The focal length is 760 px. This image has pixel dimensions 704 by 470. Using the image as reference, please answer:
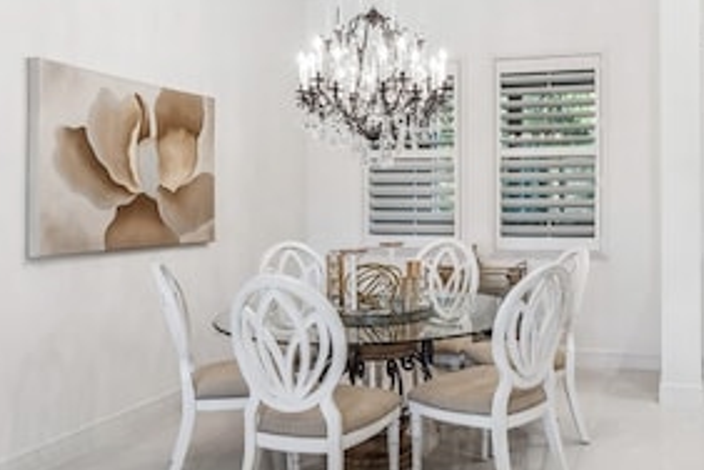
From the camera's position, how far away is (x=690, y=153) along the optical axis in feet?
13.5

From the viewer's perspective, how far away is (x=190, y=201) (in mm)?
4658

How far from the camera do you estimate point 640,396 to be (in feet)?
14.8

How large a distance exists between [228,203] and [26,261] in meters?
1.61

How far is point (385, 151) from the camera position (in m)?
3.80

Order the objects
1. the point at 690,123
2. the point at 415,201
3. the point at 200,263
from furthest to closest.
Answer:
the point at 415,201 > the point at 200,263 > the point at 690,123

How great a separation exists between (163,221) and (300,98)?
1177mm

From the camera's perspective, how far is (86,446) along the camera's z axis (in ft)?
13.3

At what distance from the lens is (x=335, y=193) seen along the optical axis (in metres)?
6.07

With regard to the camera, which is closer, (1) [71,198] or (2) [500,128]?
(1) [71,198]

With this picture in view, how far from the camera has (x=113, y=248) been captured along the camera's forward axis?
4.11m

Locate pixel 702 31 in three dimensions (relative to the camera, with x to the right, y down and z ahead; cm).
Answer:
(235, -137, 474)

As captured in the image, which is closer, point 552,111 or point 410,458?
point 410,458

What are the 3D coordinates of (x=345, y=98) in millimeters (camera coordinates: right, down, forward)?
(-13, -642, 3588)

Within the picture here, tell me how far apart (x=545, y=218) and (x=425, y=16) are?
1812mm

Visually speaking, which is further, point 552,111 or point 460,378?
point 552,111

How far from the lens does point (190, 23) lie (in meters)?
4.72

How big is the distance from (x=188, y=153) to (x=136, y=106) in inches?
19.3

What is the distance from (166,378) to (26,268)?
119 centimetres

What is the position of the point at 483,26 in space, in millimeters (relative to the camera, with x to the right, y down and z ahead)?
(993, -1568, 5553)

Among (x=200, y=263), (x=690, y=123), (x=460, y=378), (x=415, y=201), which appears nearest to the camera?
(x=460, y=378)

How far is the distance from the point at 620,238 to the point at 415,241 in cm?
154

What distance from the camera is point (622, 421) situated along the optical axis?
4.04 m
